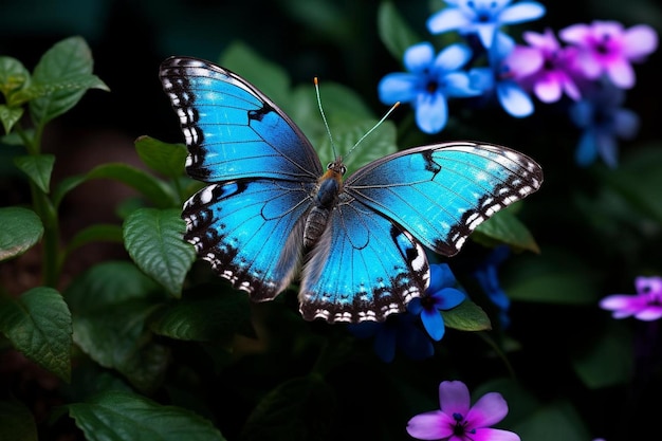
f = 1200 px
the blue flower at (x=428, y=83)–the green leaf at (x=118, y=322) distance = 5.1 inches
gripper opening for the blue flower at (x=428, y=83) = 1.3 inches
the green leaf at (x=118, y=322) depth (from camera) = 15.0 inches
